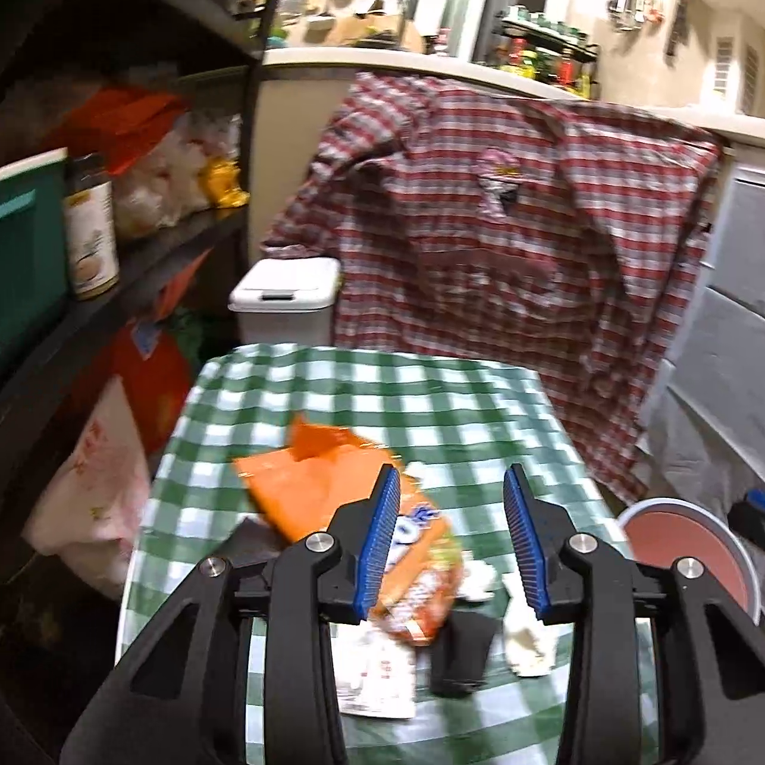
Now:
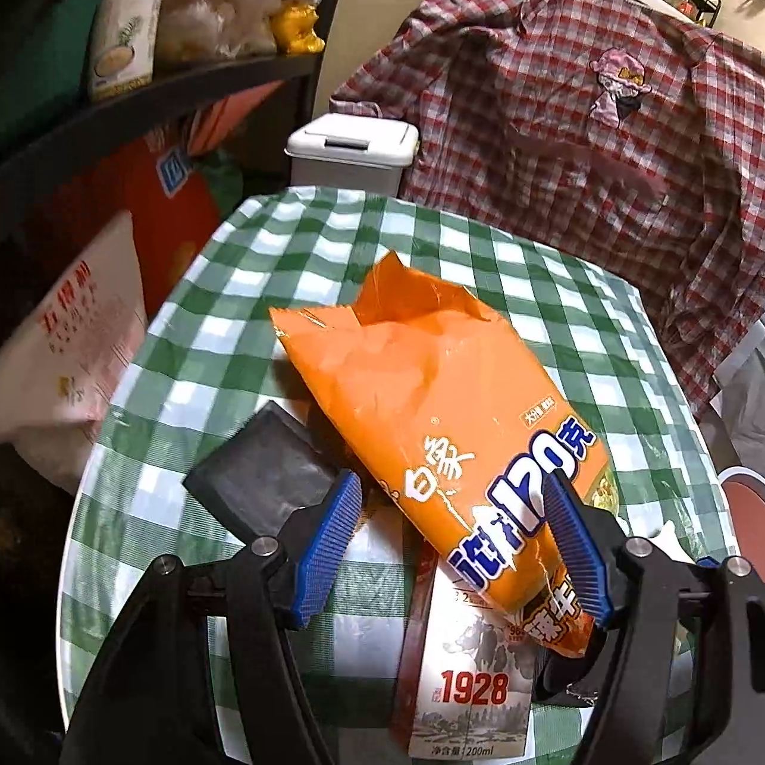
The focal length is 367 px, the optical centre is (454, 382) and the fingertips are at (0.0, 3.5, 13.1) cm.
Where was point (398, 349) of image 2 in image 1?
[313, 475]
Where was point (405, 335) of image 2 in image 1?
[318, 465]
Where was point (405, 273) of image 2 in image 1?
[310, 427]
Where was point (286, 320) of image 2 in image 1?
[247, 464]
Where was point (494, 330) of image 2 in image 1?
[370, 456]
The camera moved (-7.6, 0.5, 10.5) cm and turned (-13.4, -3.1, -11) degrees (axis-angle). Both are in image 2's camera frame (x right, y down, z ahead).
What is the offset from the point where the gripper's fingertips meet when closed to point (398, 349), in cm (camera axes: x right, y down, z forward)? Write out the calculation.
In image 1: (313, 475)
Lens distortion: too large to triangulate
Estimated depth ≈ 16.9 cm
Right of the camera = (x − centre x) × depth ÷ focal length = (398 − 454) × 16.9 ÷ 367 = -2.6 cm
Down from the camera = (y − centre y) × depth ÷ focal length = (349 − 382) × 16.9 ÷ 367 = -1.5 cm
From the fingertips = (right, down, depth) − fingertips = (-2.6, -1.5, 16.9) − (0.0, 3.5, 13.1) = (-2.6, -5.0, 3.8) cm
Between the fingers? no
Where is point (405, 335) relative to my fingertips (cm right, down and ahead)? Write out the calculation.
In image 1: (318, 465)
Lens distortion: too large to triangulate
Estimated depth ≈ 17.8 cm
Right of the camera = (x − centre x) × depth ÷ focal length = (405 − 454) × 17.8 ÷ 367 = -2.4 cm
Down from the camera = (y − centre y) × depth ÷ focal length = (335 − 382) × 17.8 ÷ 367 = -2.3 cm
From the fingertips = (right, down, depth) − fingertips = (-2.4, -2.3, 17.8) − (0.0, 3.5, 13.1) = (-2.4, -5.8, 4.7) cm
Between the fingers? no
